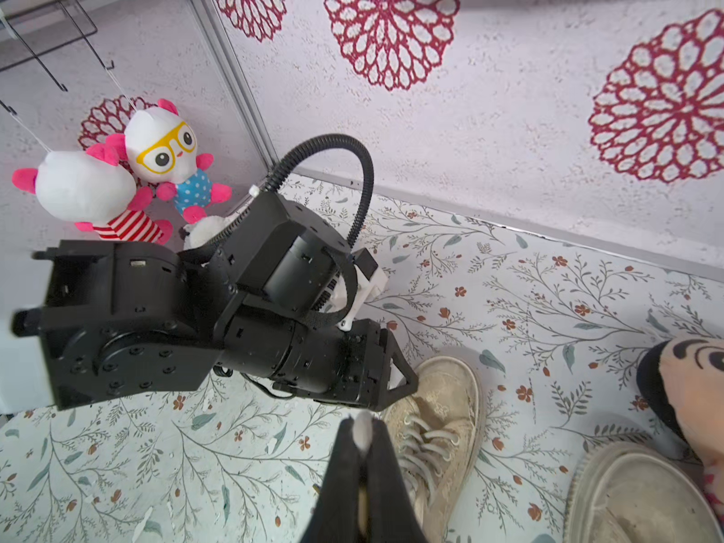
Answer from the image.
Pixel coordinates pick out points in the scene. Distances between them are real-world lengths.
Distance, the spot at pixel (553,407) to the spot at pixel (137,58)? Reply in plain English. Measured point to point, the spot at pixel (553,407) and the spot at pixel (137,58) are 789 mm apart.
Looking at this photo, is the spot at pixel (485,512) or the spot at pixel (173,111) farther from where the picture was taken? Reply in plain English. In this photo, of the spot at pixel (485,512) and the spot at pixel (173,111), the more distant one is the spot at pixel (173,111).
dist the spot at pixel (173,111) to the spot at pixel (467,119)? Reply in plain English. Straight-line distance, the spot at pixel (173,111) to the spot at pixel (467,119): 508 mm.
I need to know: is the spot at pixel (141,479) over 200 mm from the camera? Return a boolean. True
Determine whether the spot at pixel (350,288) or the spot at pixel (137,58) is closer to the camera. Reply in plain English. When the spot at pixel (350,288) and the spot at pixel (137,58) are compared by distance to the camera, the closer is the spot at pixel (350,288).
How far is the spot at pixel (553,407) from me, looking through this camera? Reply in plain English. The distance from the camera to the spot at pixel (553,407) comes out to 327 mm.
